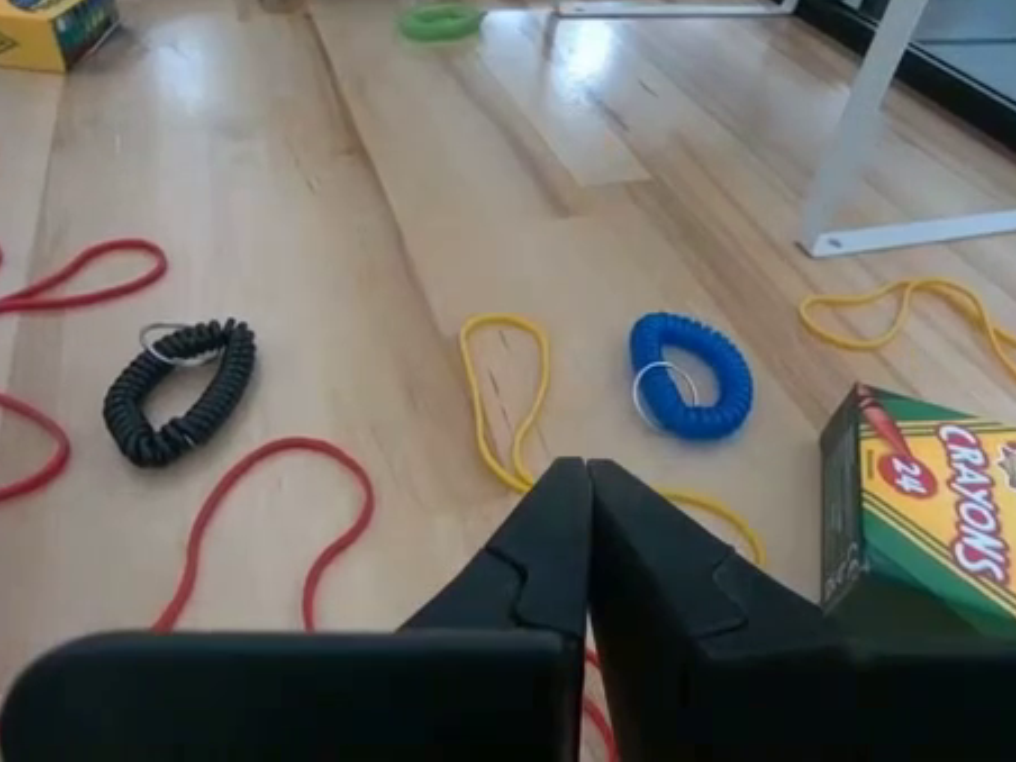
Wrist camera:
Sanity check: how long is the black coil really?
[1] 9.5 centimetres [2] 5.6 centimetres [3] 16.1 centimetres [4] 3.3 centimetres
=> [2] 5.6 centimetres
Estimate depth: the black coil.
[1] 51.9 centimetres [2] 32.7 centimetres [3] 20.6 centimetres [4] 13.0 centimetres
=> [3] 20.6 centimetres
